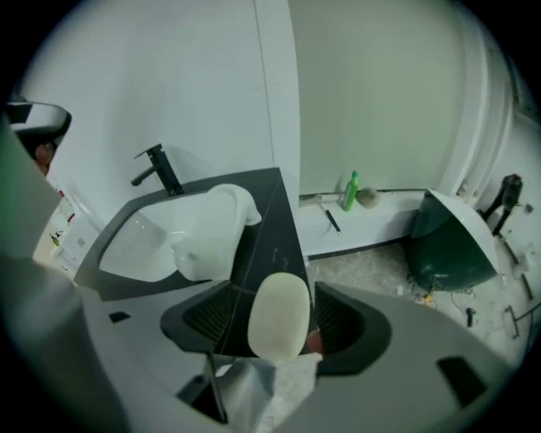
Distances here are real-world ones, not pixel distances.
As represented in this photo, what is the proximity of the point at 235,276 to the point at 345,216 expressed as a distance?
26.52 inches

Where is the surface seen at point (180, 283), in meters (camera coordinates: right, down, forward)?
(-0.136, 0.100, 0.154)

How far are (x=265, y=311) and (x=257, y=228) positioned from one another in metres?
0.134

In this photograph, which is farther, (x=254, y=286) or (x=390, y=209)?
(x=390, y=209)

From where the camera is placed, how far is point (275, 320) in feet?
0.342

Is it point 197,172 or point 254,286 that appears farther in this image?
point 197,172

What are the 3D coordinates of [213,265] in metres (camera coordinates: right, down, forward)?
(-0.074, 0.063, 0.149)

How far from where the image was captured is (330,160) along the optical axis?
600 millimetres

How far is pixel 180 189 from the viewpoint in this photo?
40.1cm

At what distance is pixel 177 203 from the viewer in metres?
0.377

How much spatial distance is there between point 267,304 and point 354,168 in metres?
0.793

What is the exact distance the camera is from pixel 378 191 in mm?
743

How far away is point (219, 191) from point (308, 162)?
0.550m

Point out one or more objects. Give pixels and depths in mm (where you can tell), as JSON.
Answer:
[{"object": "low white ledge", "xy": [380, 219], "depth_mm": 654}, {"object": "dark counter", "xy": [272, 222], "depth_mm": 228}, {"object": "white sink", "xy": [144, 244]}]

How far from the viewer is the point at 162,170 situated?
0.331 metres

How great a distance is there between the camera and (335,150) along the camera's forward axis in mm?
562

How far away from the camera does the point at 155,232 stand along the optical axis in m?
0.390
